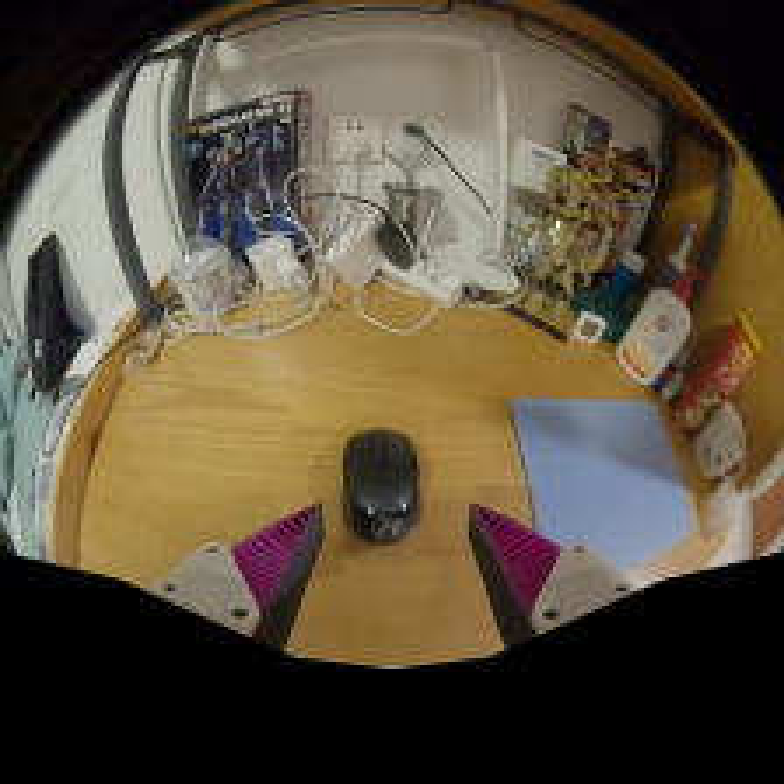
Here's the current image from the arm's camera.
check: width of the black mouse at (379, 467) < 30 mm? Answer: No
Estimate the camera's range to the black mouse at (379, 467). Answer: Depth: 22.6 cm.
